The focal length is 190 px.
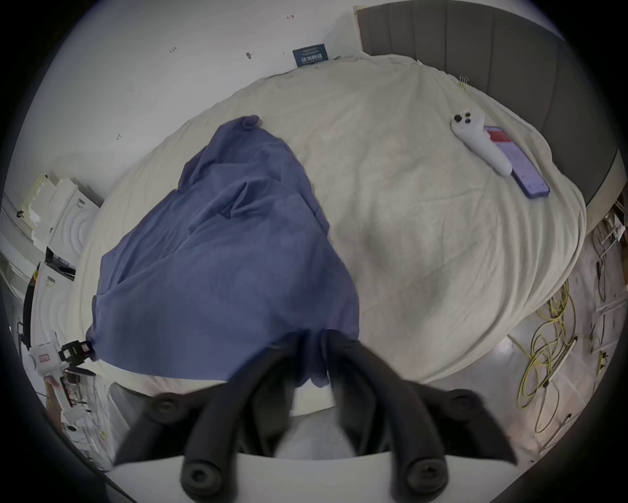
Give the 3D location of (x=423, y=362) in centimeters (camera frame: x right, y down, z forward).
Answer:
(9.3, 9.4, 12.4)

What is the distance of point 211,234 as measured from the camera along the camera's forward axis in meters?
0.208

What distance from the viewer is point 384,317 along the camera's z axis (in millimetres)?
143

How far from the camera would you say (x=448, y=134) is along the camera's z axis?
202mm

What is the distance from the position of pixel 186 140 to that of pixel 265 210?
58.1cm

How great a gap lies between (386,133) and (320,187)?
0.140 meters

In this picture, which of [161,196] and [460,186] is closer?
[460,186]

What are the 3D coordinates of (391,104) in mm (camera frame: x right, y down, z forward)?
(143, -272, 253)

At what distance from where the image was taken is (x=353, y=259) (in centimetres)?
16.8

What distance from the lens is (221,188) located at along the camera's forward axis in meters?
0.236

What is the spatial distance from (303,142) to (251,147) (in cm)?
8.7

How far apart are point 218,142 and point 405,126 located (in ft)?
1.037

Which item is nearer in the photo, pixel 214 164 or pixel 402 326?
pixel 402 326

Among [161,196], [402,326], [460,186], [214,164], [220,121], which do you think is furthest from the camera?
[220,121]

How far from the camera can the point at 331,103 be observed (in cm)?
29.1

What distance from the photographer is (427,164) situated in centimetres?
18.9

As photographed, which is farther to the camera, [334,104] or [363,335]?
[334,104]

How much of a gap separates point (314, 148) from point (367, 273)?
0.196 metres

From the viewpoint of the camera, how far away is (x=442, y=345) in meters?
0.125

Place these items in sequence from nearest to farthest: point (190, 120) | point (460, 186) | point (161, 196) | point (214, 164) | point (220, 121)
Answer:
point (460, 186), point (214, 164), point (161, 196), point (220, 121), point (190, 120)

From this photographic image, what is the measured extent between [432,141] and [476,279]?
0.655ft

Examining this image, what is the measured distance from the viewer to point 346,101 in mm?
284

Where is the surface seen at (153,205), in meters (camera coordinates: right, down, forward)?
(-0.380, -0.110, 0.321)
